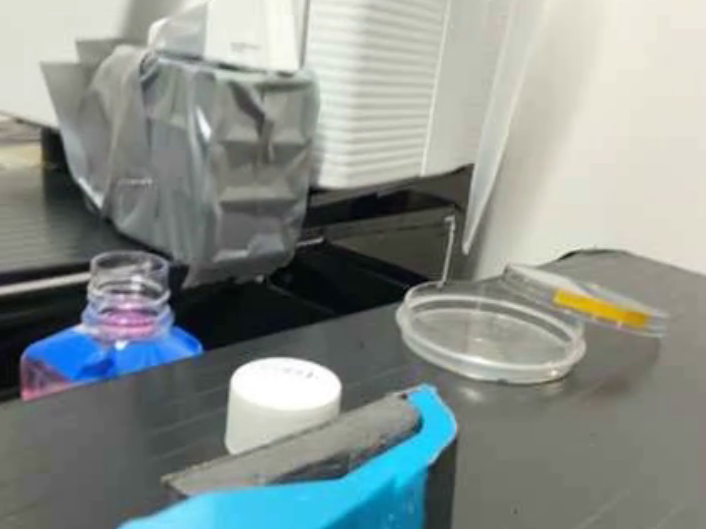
(1) Is the dishes at (491,327) in excess of 80 centimetres from the lens? Answer in JSON.
Solution: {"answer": false}
(2) how far away is point (16,346) from the camera in this shot
In cm, please. Answer in JSON.
Solution: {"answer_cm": 40.5}
(3) Say how far point (187,418) is from the dishes at (491,327). In cm, please. Answer in JSON.
Solution: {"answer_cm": 18.2}
(4) Of point (428,167) and the white cap at (282,403), is the latter farther from the camera? Answer in JSON.
Solution: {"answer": false}
(5) Measure the straight-line distance from the white cap at (282,403) to point (629,496). In cm, please. Answer in JSON.
Solution: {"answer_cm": 12.8}
(6) At what distance from the camera does point (236,31) appear in cm? Answer in JSON.
Solution: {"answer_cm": 44.6}
(7) Please tell me the depth of point (187,418) as seen from the camera. In cm, please. Answer in JSON.
Solution: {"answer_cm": 27.1}
(8) I need to know if point (636,267) is closer than 30 centimetres to the camera. Answer in JSON.
Solution: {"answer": false}
